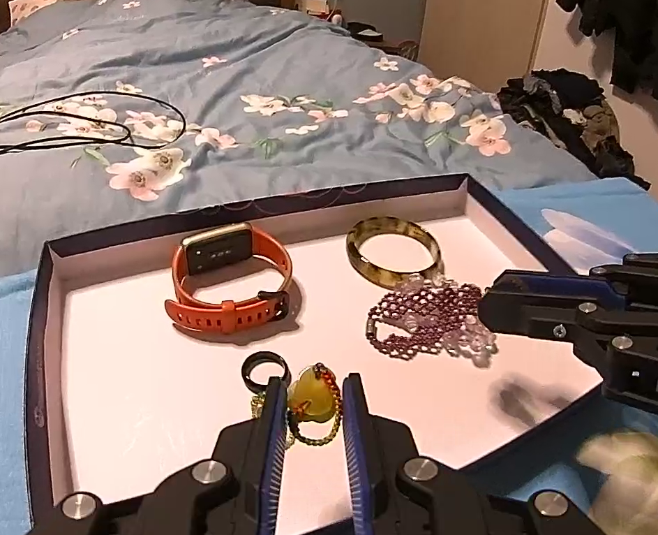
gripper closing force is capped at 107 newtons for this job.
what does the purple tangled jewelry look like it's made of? it seems to be made of lots of small beads strung together.
Compute the depth of the tray seen at (52, 274) in camera coordinates. In mm, please. No need to be exact. Maybe 208 mm.
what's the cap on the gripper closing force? 107 newtons
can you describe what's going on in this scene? a shallow box holding a few pieces of jewelry and a smartwatch sits in front of a bed with floral bedding. dark gripper jaws reach in from the bottom, and another dark gripper is visible on the right. there's a pile of dark clothes in the background.
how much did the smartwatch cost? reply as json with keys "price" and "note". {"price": null, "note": "can't tell the price from the photo"}
